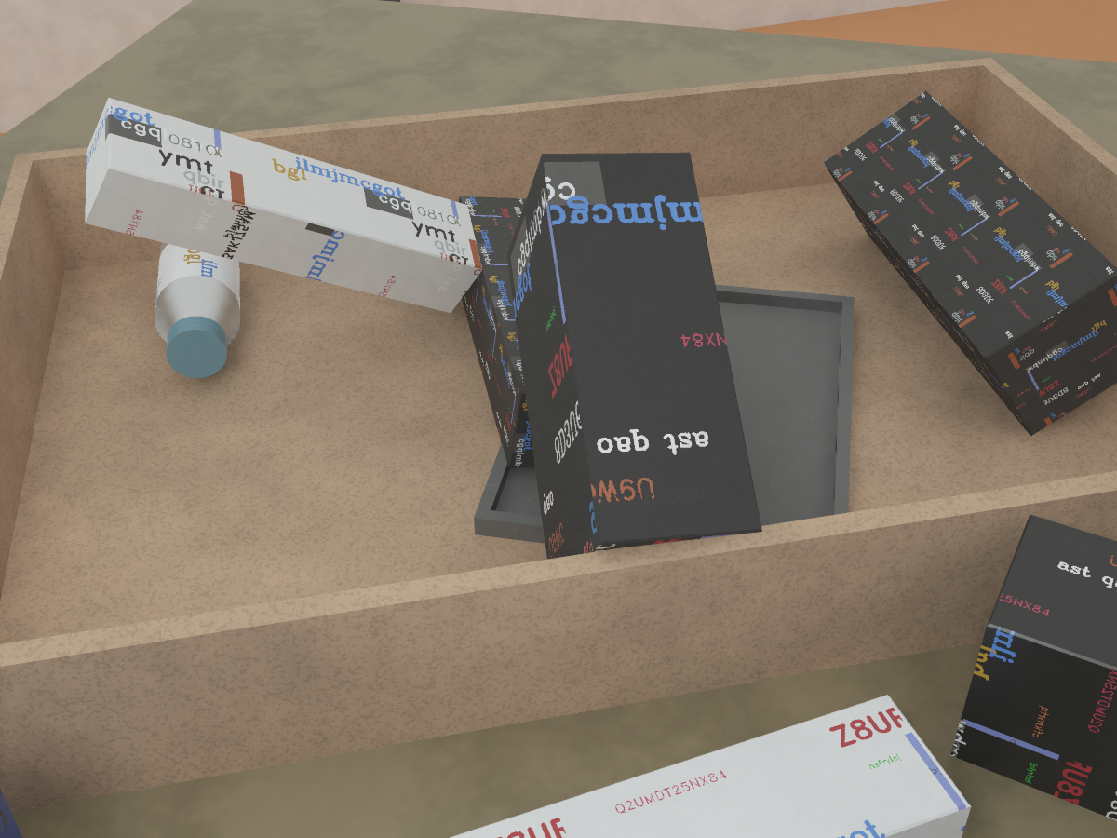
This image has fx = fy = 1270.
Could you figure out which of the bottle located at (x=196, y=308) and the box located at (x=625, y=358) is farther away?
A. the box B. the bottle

B

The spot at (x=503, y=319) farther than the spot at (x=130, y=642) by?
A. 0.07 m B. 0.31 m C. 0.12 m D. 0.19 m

D

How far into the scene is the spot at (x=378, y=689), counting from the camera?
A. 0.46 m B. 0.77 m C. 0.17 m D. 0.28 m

A

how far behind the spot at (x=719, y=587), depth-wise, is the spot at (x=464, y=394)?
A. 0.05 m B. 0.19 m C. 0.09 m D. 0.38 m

B

